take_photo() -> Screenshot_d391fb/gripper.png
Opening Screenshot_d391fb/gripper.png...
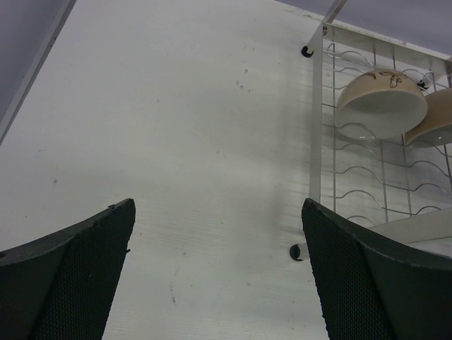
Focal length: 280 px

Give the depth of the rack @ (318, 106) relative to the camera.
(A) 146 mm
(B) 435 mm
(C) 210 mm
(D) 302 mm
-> (B)
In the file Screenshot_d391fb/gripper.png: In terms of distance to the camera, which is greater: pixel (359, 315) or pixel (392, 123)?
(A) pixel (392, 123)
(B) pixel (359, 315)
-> (A)
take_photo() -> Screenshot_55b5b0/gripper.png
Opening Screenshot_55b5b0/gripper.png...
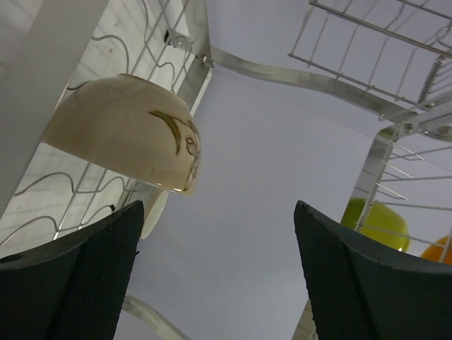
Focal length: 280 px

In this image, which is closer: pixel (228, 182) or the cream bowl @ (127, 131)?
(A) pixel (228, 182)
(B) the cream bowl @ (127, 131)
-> (B)
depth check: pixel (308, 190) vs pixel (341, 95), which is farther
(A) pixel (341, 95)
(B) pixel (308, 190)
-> (B)
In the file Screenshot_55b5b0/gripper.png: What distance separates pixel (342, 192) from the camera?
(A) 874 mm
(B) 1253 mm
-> (A)
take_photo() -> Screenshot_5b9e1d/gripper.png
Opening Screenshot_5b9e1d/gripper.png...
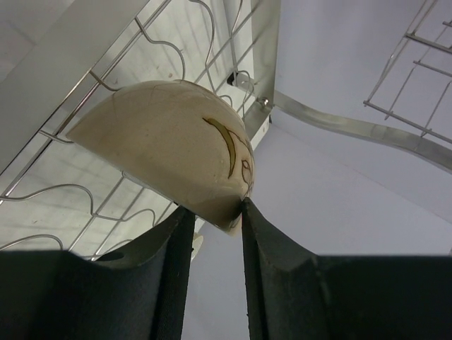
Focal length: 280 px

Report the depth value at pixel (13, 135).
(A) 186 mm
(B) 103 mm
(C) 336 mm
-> (B)
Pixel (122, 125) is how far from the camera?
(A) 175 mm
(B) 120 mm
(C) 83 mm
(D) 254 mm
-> (B)
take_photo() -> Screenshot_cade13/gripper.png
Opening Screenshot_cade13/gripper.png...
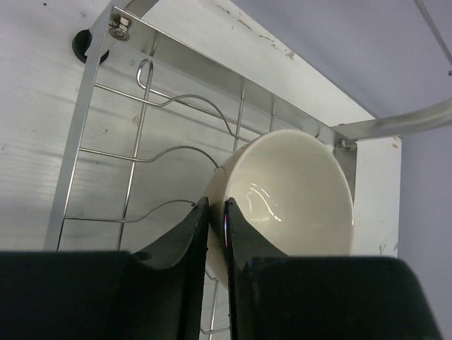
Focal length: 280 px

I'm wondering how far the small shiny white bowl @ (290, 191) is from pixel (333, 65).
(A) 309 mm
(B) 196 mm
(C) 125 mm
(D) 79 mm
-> (A)
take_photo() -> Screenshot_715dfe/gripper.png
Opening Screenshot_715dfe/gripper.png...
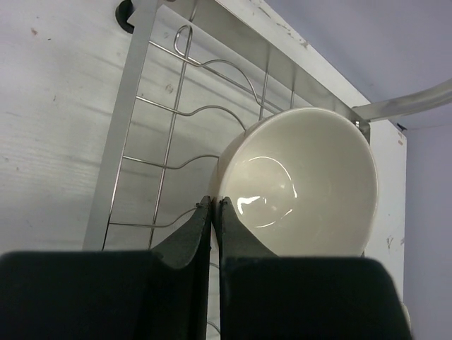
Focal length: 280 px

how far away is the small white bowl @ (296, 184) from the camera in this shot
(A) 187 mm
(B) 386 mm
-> (A)
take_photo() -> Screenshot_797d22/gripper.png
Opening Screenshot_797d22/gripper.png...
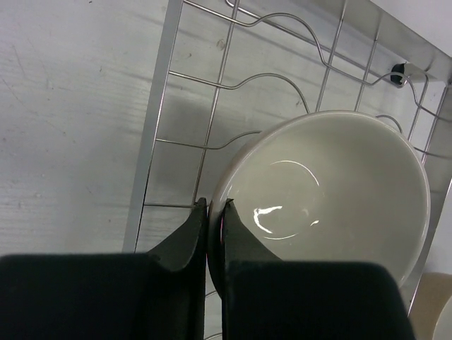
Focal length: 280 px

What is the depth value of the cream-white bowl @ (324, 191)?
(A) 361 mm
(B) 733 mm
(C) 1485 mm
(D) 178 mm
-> (D)
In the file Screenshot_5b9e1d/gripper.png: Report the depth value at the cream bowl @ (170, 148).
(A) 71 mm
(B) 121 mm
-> (B)
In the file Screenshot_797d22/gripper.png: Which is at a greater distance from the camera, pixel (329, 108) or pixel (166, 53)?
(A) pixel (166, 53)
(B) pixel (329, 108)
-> (B)
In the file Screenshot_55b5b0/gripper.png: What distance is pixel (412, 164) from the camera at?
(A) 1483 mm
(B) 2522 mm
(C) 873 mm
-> (C)
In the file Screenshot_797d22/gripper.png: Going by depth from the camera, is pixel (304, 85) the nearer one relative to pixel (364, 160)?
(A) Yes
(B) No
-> (B)
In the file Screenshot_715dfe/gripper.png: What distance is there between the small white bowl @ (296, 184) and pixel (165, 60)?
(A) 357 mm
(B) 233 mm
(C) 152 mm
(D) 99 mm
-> (C)
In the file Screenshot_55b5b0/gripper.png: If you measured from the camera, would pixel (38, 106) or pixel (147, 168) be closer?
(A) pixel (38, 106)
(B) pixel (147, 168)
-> (A)
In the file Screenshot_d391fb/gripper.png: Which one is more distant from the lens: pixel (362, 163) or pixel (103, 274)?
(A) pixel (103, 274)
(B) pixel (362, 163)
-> (B)
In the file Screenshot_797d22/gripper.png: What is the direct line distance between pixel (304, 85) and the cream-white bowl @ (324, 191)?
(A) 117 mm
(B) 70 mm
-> (A)
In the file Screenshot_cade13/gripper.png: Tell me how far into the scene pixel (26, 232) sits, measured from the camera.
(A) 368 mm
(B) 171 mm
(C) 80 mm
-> (B)
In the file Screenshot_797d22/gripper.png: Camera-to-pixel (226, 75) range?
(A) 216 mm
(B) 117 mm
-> (A)
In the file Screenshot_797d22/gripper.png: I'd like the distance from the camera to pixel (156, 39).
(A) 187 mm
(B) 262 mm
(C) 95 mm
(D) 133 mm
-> (A)
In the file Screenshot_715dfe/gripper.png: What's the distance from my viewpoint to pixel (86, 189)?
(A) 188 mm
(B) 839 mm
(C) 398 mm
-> (A)
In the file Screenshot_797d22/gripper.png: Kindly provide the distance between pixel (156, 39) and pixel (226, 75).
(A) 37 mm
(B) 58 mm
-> (B)
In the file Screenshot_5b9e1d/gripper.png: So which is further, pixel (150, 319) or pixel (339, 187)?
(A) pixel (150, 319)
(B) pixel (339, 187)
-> (B)
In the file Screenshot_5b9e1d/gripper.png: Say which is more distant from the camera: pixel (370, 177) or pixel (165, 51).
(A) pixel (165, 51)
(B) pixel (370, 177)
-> (B)
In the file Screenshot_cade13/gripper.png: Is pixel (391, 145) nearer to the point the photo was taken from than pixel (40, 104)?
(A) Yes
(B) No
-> (B)
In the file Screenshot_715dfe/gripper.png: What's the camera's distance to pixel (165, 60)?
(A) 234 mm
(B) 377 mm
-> (A)
